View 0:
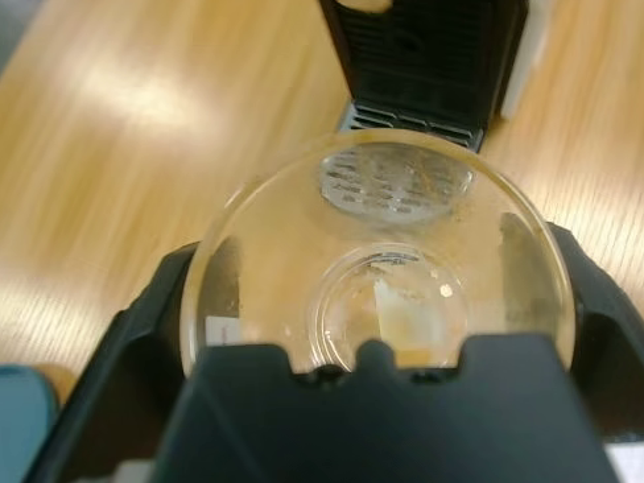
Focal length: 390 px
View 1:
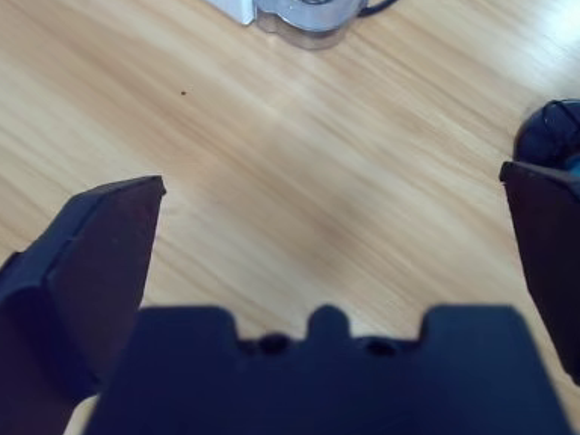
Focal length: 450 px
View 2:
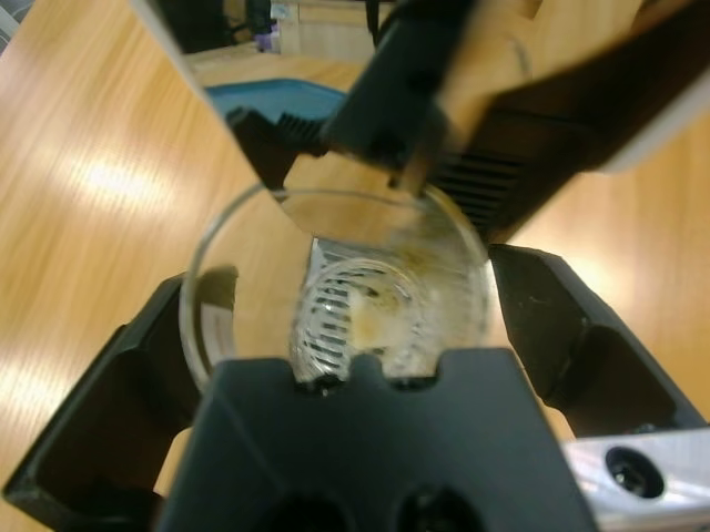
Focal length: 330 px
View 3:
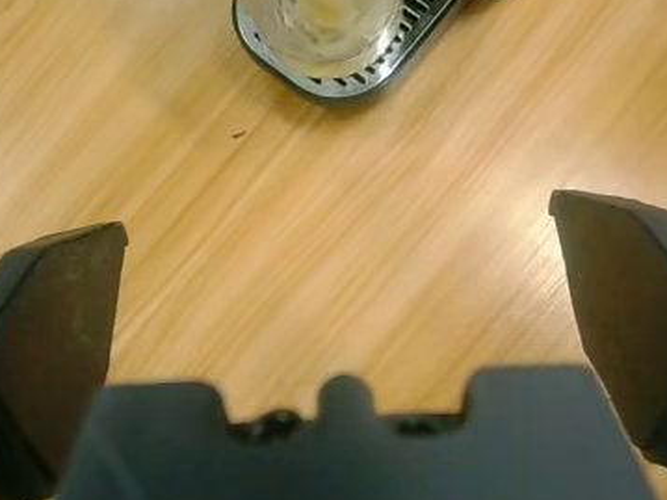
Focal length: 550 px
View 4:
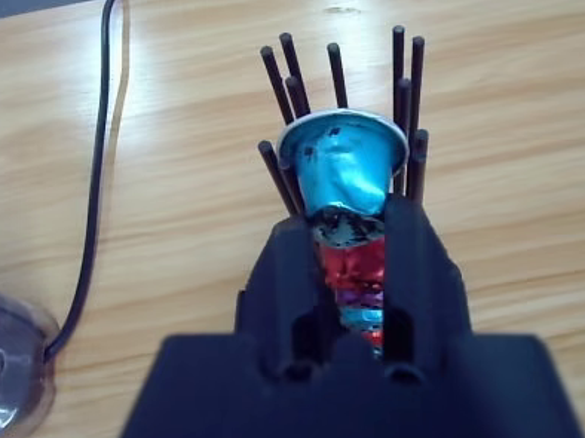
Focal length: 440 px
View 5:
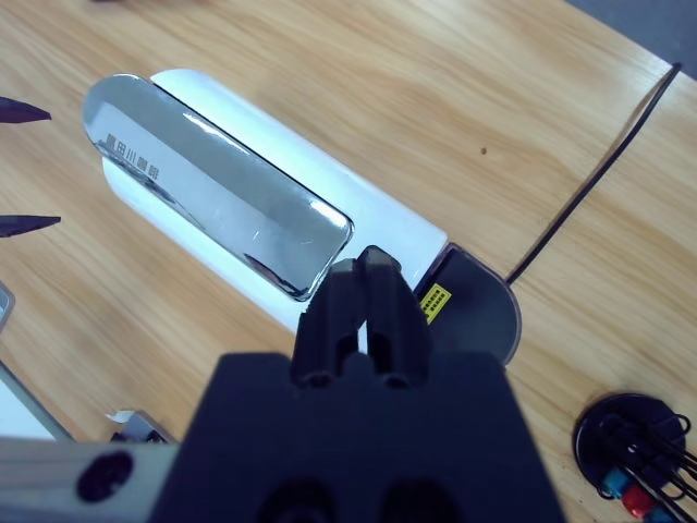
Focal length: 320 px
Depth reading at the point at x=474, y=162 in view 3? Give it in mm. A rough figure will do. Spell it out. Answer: two hundred fifty-six millimetres
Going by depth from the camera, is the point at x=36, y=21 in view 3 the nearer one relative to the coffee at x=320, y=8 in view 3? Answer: nope
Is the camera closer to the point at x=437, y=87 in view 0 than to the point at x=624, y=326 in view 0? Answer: nope
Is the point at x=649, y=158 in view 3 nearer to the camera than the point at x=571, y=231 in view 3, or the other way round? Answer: the point at x=571, y=231 in view 3
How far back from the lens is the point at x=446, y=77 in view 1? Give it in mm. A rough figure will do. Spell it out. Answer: three hundred fifty-five millimetres
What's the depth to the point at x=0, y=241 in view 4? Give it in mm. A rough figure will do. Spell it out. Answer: three hundred sixty-eight millimetres
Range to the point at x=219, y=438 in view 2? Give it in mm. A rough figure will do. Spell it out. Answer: forty-six millimetres
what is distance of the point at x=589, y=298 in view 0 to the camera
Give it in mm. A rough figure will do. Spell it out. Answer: seventy-nine millimetres
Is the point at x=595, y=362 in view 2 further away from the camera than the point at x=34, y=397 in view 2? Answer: nope
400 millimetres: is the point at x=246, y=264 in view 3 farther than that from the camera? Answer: nope
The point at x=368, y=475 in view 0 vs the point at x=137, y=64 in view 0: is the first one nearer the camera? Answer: yep
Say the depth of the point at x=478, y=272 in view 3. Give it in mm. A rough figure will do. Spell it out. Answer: two hundred forty-seven millimetres
